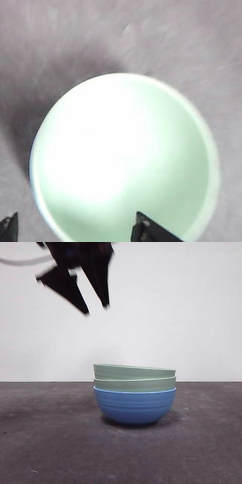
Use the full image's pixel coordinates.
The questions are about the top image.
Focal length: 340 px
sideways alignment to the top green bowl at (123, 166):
Right by 4 cm
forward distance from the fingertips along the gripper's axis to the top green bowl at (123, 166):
19 cm
